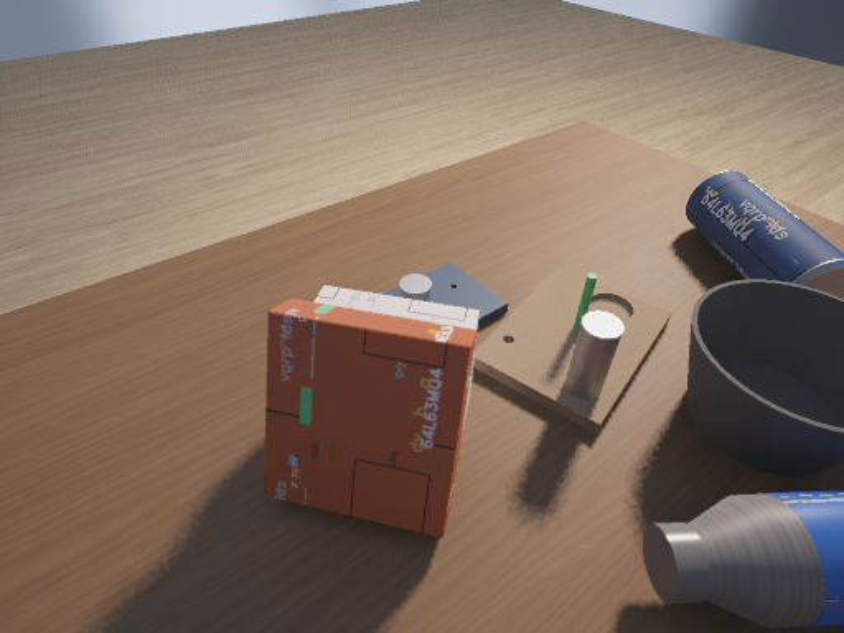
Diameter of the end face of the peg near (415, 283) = 0.022 metres
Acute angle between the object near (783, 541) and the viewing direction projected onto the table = 86 degrees
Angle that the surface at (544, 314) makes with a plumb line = 90 degrees
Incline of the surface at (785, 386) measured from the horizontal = 0 degrees
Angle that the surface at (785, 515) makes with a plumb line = 75 degrees
